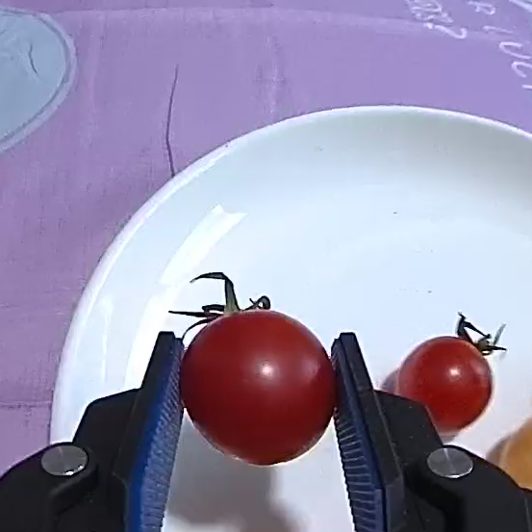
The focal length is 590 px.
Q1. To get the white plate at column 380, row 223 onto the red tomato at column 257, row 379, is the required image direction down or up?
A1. down

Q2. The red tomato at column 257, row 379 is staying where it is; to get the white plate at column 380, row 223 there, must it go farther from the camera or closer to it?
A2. closer

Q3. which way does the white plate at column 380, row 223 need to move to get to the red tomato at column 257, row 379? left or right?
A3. left

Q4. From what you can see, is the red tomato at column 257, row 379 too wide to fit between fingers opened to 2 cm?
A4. yes

